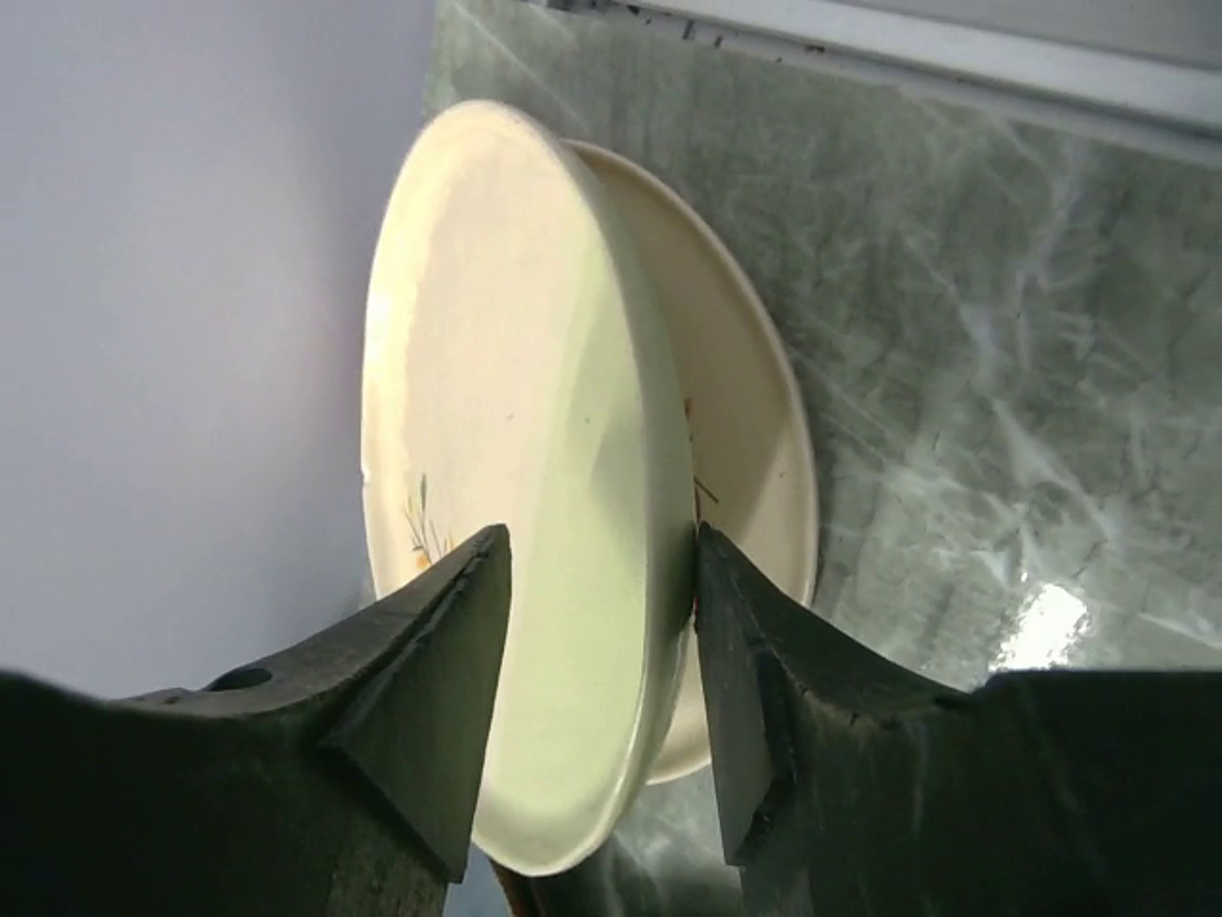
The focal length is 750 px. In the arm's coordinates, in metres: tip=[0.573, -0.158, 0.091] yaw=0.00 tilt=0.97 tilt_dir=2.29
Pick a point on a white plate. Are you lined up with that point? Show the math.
White plate: at (524, 402)
Spot straight below the gripper: (766, 493)
Error right in the image: about -0.070 m
Error up in the image: about 0.019 m
Image right, in the arm's axes = (cos(yaw), sin(yaw)) = (cos(0.00), sin(0.00)) = (1.000, 0.000)
Image up, in the arm's axes = (-sin(yaw), cos(yaw)) = (0.000, 1.000)
Move = error right * image right + error up * image up = -0.070 * (1.000, 0.000) + 0.019 * (0.000, 1.000) = (-0.070, 0.019) m
New position = tip + move = (0.573, -0.158) + (-0.070, 0.019) = (0.503, -0.139) m
Length of the move = sqrt((-0.070)^2 + 0.019^2) = 0.073 m
Lined up (within 0.02 m)? 0.073 >= 0.02, so no
